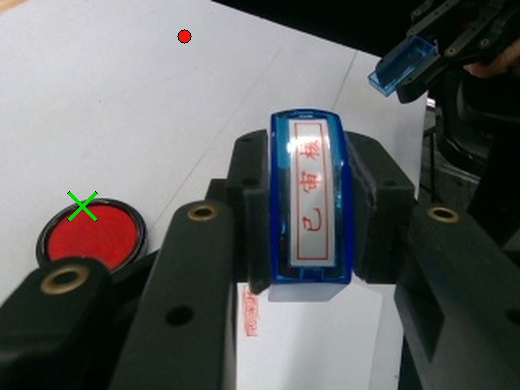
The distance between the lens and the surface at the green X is 26.0 centimeters.
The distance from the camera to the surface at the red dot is 44.1 centimeters.
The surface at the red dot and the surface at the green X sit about 27.5 centimeters from each other.
